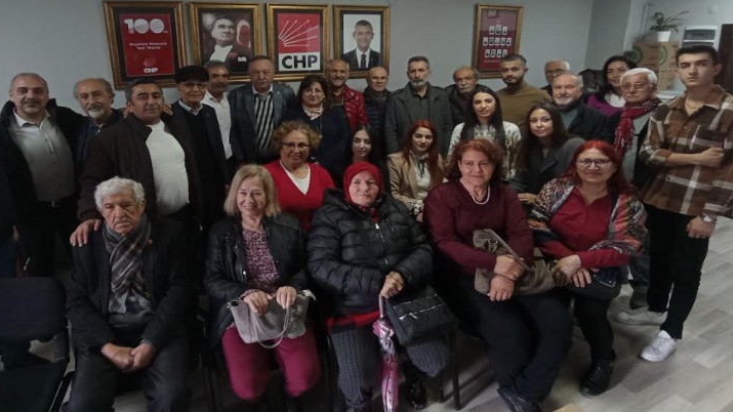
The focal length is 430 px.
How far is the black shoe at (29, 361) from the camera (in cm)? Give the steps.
Edge pixels: (3, 366), (48, 360)
Actual span across the line of sight ≈ 23.1 cm
Span in the image = √((48 − 3)² + (366 − 360)²) = 45 px
Distance from the camera = focal length × actual span / span in the image = 430 × 23.1 / 45 = 220.7 cm
